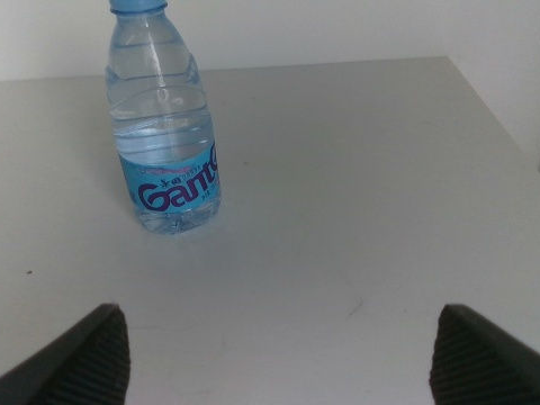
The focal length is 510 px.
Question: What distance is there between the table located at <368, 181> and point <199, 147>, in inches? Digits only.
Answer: 6.0

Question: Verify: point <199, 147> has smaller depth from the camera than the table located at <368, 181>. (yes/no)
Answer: Yes

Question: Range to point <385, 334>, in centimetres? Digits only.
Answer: 28.1

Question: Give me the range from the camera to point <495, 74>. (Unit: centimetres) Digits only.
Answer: 65.3

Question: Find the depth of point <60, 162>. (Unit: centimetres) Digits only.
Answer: 45.7

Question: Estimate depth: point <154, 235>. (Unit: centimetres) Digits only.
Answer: 36.4

